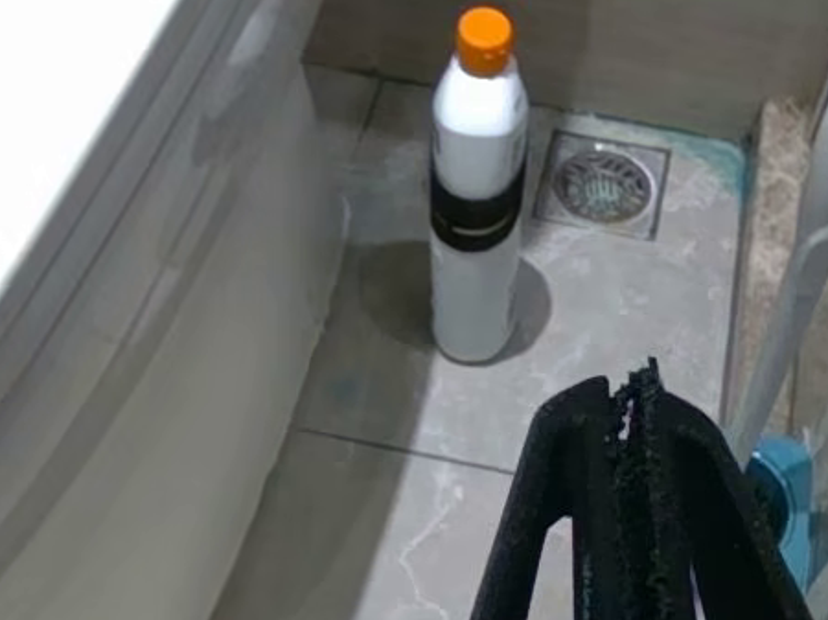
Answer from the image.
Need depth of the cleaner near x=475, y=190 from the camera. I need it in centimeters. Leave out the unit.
72.5
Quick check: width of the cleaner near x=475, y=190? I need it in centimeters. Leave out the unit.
5.8
